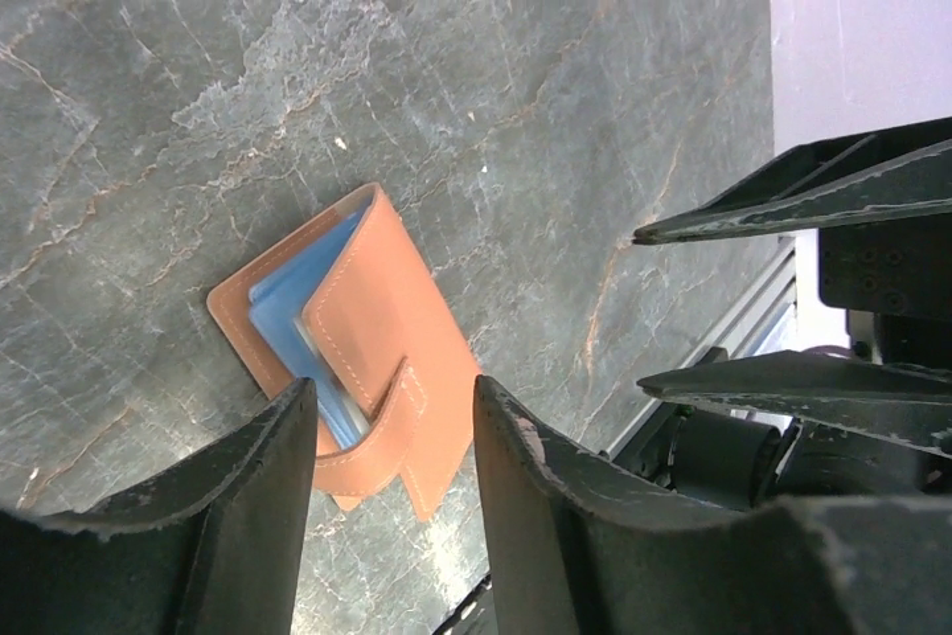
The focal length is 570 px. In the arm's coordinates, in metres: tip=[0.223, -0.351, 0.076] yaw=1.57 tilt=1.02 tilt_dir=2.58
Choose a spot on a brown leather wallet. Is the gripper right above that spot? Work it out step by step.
Brown leather wallet: pixel (389, 340)
Where the gripper would land: (343, 379)
Offset right in the image: about 0.024 m
Offset up in the image: about 0.009 m
Image right, in the arm's axes = (cos(yaw), sin(yaw)) = (cos(1.57), sin(1.57)) = (0.001, 1.000)
Image up, in the arm's axes = (-sin(yaw), cos(yaw)) = (-1.000, 0.001)
Move = offset right * image right + offset up * image up = 0.024 * (0.001, 1.000) + 0.009 * (-1.000, 0.001) = (-0.009, 0.024) m
Goal = tip + move = (0.223, -0.351) + (-0.009, 0.024) = (0.214, -0.327) m
Distance to move = sqrt((-0.009)^2 + 0.024^2) = 0.026 m
Lined up (within 0.02 m)? 0.026 >= 0.02, so no
